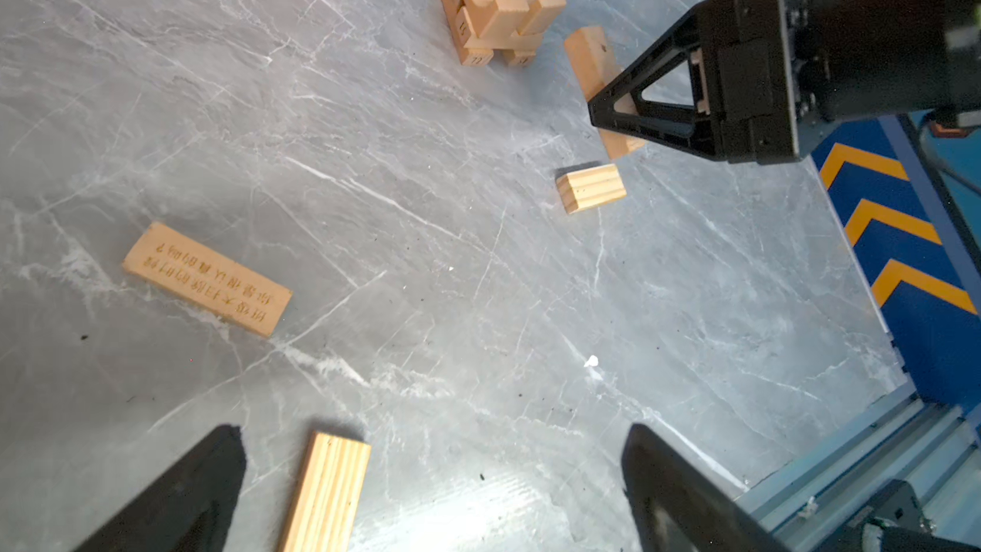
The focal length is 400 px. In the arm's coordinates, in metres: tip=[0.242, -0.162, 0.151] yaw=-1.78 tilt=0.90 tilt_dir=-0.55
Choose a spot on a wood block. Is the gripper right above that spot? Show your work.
Wood block: pixel (183, 266)
Spot straight below the gripper: (325, 413)
Offset right in the picture ≈ -0.077 m
Offset up in the picture ≈ 0.064 m
Picture right, in the arm's axes = (cos(yaw), sin(yaw)) = (cos(-1.78), sin(-1.78)) = (-0.208, -0.978)
Picture up, in the arm's axes = (-sin(yaw), cos(yaw)) = (0.978, -0.208)
Move = offset right × picture right + offset up × picture up = -0.077 × (-0.208, -0.978) + 0.064 × (0.978, -0.208) = (0.079, 0.062) m
New position = tip + move = (0.242, -0.162) + (0.079, 0.062) = (0.321, -0.100) m
Distance to move = √(0.079² + 0.062²) = 0.100 m
Lined up (within 0.02 m)? 0.100 ≥ 0.02, so no
